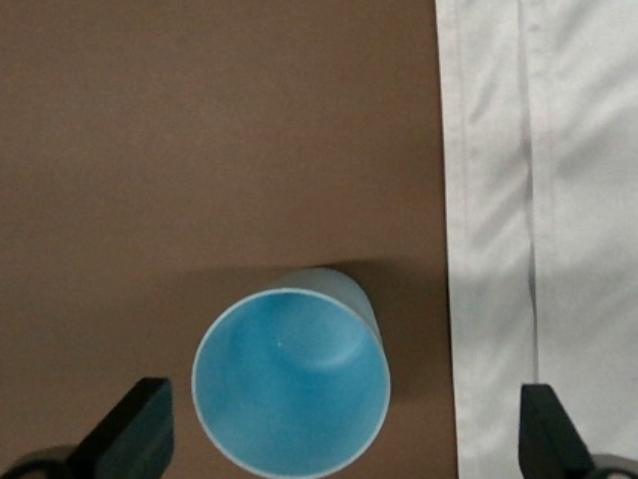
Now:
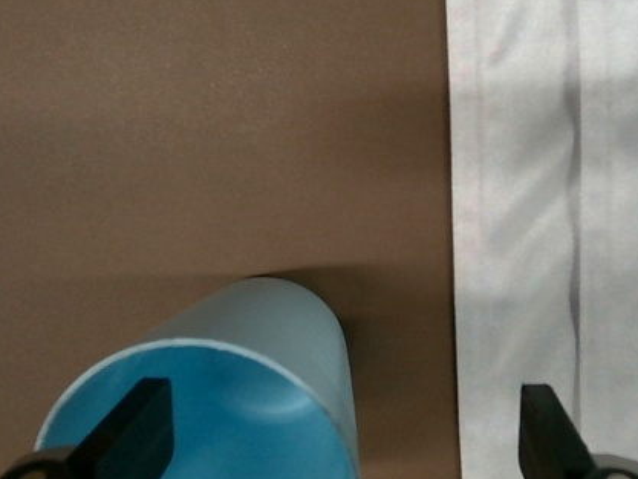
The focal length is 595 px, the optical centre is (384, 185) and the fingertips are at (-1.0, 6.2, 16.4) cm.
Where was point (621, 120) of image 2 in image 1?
[559, 158]
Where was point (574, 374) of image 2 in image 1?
[533, 336]
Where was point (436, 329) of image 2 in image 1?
[436, 304]
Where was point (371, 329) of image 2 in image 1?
[390, 302]
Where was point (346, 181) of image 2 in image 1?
[373, 200]
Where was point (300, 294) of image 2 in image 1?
[341, 279]
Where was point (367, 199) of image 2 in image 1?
[388, 213]
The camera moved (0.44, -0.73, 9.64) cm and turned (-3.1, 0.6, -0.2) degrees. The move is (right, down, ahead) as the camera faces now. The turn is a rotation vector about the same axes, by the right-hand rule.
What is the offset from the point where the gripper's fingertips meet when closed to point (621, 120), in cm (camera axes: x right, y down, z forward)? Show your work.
In image 1: (559, 158)
Lens distortion: small
Corrected for the turn = (559, 158) rotated by (3.1, -0.6, 0.2) degrees = (553, 126)
Parallax in x = 553 - 621 = -68 px
Pixels from centre = 553 - 384 = 169 px
Depth = (focal length * move right - pixels from centre * move ahead) / parallax = (595 * 0.44 - 169 * 9.64) / (-68) = (261.8 - 1629.16) / (-68) = -1367.36 / (-68) = 20.1 cm
Right of the camera = (x - centre x) * depth / focal length = (621 - 384) * 20.1 / 595 = 8.0 cm
Down from the camera = (y - centre y) * depth / focal length = (120 - 185) * 20.1 / 595 = -2.2 cm
Offset = (right, down, depth) - fingertips = (8.0, -2.2, 20.1) - (-1.0, 6.2, 16.4) = (9.0, -8.4, 3.7) cm
Between the fingers? no
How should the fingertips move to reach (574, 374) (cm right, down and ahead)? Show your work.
In image 1: (533, 336)
Lens distortion: small
Corrected for the turn = (533, 336) rotated by (3.1, -0.6, 0.2) degrees = (524, 302)
Parallax in y = 302 - 374 = -72 px
Pixels from centre = 302 - 185 = 117 px
Depth = (focal length * move down - pixels from centre * move ahead) / parallax = (595 * (-0.73) - 117 * 9.64) / (-72) = (-434.35 - 1127.88) / (-72) = -1562.23 / (-72) = 21.7 cm
Right of the camera = (x - centre x) * depth / focal length = (574 - 384) * 21.7 / 595 = 6.9 cm
Down from the camera = (y - centre y) * depth / focal length = (374 - 185) * 21.7 / 595 = 6.9 cm
Offset = (right, down, depth) - fingertips = (6.9, 6.9, 21.7) - (-1.0, 6.2, 16.4) = (7.9, 0.7, 5.3) cm
Between the fingers? no
